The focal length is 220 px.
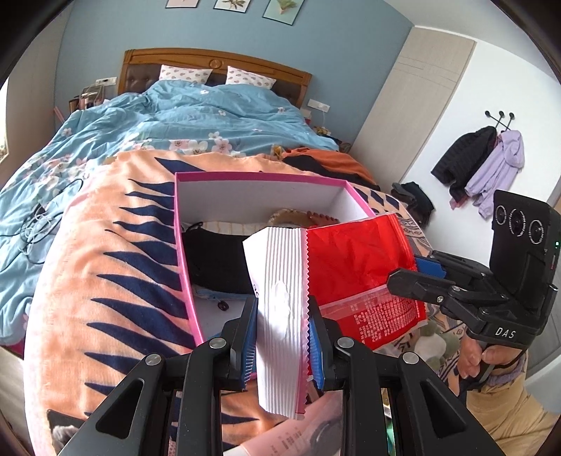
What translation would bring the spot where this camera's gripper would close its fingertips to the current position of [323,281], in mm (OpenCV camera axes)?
(28, -12, 9)

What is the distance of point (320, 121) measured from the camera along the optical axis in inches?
79.58

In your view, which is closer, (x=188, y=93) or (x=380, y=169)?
(x=188, y=93)

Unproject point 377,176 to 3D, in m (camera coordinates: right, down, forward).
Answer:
(0.996, -0.733, 2.015)

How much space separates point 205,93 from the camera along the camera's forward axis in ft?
3.659

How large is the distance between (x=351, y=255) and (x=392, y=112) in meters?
2.381

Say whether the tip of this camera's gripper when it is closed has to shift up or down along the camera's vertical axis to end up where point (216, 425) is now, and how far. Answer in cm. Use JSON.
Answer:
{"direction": "down", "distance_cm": 1.8}

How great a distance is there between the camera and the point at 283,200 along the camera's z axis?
0.354m

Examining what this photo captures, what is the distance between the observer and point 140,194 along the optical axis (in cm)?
32.2

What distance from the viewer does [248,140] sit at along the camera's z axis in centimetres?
75.4

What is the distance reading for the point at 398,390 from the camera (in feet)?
0.192

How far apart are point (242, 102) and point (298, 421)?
1638mm

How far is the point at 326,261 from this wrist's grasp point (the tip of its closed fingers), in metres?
0.041

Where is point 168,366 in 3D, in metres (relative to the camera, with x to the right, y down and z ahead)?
(-0.044, 0.046, 0.066)

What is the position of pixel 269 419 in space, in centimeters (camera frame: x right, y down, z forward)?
(-1.3, 19.1, 18.4)

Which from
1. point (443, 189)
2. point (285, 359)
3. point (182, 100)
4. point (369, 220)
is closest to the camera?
point (285, 359)

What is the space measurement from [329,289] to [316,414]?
0.540 ft

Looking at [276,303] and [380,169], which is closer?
[276,303]

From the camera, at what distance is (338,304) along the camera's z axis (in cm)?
13.7

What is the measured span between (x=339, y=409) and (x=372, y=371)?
20.0 cm

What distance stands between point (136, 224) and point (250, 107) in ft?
4.483

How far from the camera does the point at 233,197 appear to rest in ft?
1.008

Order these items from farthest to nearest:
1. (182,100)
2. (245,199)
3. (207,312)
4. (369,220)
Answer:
(182,100)
(245,199)
(207,312)
(369,220)

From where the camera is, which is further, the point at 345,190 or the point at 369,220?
the point at 345,190

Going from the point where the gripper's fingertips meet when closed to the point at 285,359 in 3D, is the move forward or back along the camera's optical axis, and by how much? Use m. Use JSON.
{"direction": "back", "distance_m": 0.033}

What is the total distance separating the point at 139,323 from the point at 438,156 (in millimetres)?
2053

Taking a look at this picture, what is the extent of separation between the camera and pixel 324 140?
118.5 centimetres
